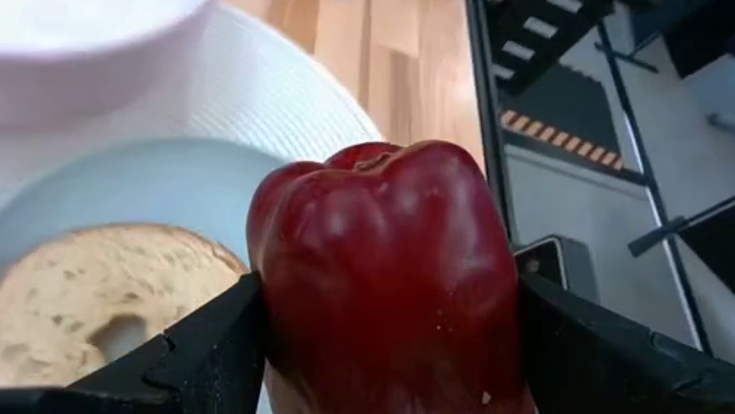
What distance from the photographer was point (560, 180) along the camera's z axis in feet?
6.079

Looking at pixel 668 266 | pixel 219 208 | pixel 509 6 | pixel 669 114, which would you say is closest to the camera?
pixel 219 208

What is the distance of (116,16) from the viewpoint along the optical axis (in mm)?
250

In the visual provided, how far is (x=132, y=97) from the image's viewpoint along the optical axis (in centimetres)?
20.0

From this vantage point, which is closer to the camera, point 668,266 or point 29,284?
point 29,284

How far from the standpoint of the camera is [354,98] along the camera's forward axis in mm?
337

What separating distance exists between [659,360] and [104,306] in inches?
7.47

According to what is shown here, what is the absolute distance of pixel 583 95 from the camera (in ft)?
7.197

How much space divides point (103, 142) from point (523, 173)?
5.549 ft

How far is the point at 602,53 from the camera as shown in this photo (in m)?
2.457

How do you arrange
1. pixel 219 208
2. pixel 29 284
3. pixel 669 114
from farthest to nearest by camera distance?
pixel 669 114 > pixel 219 208 > pixel 29 284

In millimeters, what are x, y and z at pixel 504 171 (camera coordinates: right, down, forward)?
(106, -27, 373)

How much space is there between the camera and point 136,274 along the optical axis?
0.195 meters

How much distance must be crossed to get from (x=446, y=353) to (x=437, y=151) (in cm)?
3.9

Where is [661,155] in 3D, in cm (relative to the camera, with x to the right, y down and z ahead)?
(137.5, -23.9, 226.5)

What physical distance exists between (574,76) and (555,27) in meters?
1.791

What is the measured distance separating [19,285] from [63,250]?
0.020 metres

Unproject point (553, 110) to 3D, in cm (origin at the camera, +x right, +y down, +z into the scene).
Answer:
(78.1, -40.7, 203.4)

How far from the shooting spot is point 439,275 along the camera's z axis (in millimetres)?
87

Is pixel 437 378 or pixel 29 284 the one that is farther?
pixel 29 284

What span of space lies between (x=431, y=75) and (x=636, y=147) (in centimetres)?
217.3

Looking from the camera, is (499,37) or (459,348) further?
(499,37)

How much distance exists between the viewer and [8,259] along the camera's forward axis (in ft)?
0.617
